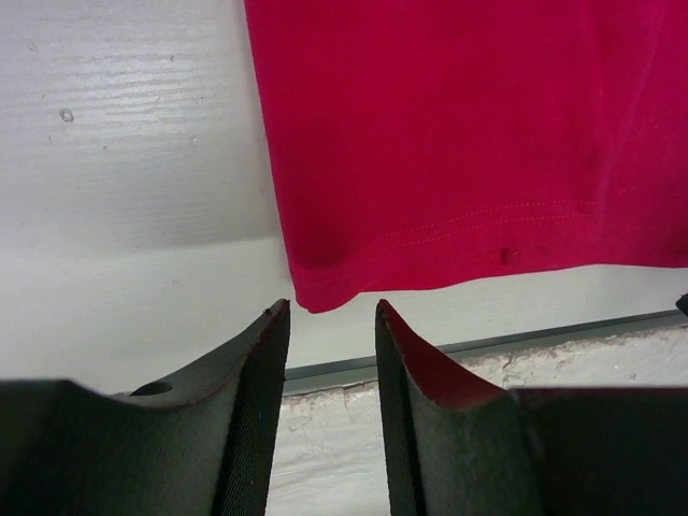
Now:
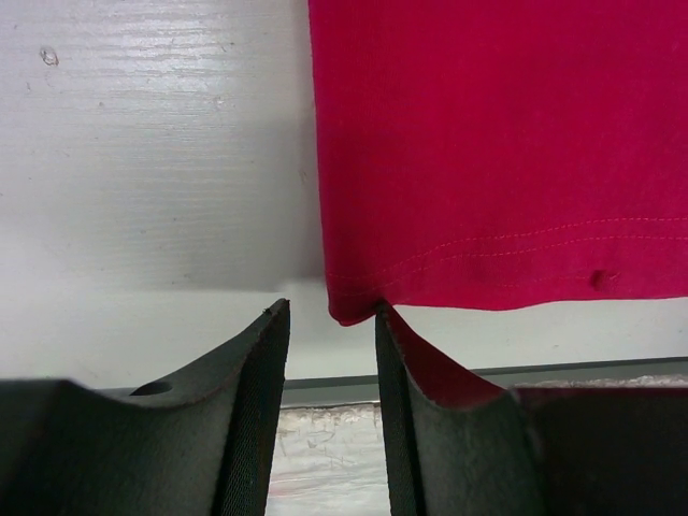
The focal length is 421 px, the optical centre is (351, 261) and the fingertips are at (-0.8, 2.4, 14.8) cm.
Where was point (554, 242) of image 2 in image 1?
[463, 228]
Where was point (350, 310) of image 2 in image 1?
[314, 298]
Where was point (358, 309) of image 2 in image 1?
[320, 297]
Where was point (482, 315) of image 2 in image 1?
[420, 295]
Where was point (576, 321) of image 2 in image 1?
[499, 296]
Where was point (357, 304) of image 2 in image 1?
[319, 293]
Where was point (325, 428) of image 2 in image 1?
[302, 413]
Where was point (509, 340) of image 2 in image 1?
[449, 316]
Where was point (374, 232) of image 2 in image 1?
[322, 231]
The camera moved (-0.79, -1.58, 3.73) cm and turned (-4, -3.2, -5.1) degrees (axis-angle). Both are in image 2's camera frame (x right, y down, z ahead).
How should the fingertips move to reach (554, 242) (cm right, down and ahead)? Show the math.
Match in image 1: (463, 228)
Lens distortion: small
Without the rotation = (463, 228) rotated by (4, 3.2, 5.1) degrees = (493, 209)
Parallax in x = 493 − 554 = -61 px
Pixels from centre = 493 − 351 = 142 px
Depth = (focal length × move right − pixels from centre × move ahead) ÷ parallax = (421 × (-0.79) − 142 × 3.73) ÷ (-61) = (-332.59 − 529.66) ÷ (-61) = -862.25 ÷ (-61) = 14.1 cm
Right of the camera = (x − centre x) × depth ÷ focal length = (554 − 351) × 14.1 ÷ 421 = 6.8 cm
Down from the camera = (y − centre y) × depth ÷ focal length = (242 − 261) × 14.1 ÷ 421 = -0.6 cm
From the fingertips = (right, down, depth) − fingertips = (6.8, -0.6, 14.1) − (-0.8, 2.4, 14.8) = (7.6, -3.0, -0.7) cm
If I closed now, would that point be between the fingertips? no
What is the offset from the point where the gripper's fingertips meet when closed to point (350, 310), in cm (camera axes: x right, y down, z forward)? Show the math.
Match in image 1: (314, 298)
Lens distortion: small
Without the rotation = (314, 298) rotated by (4, 3.2, 5.1) degrees = (336, 266)
Parallax in y = 266 − 310 = -44 px
Pixels from centre = 266 − 261 = 5 px
Depth = (focal length × move down − pixels from centre × move ahead) ÷ parallax = (421 × (-1.58) − 5 × 3.73) ÷ (-44) = (-665.18 − 18.65) ÷ (-44) = -683.83 ÷ (-44) = 15.5 cm
Right of the camera = (x − centre x) × depth ÷ focal length = (350 − 351) × 15.5 ÷ 421 = 0.0 cm
Down from the camera = (y − centre y) × depth ÷ focal length = (310 − 261) × 15.5 ÷ 421 = 1.8 cm
From the fingertips = (right, down, depth) − fingertips = (0.0, 1.8, 15.5) − (-0.8, 2.4, 14.8) = (0.8, -0.6, 0.7) cm
If I closed now, would that point be between the fingertips? maybe
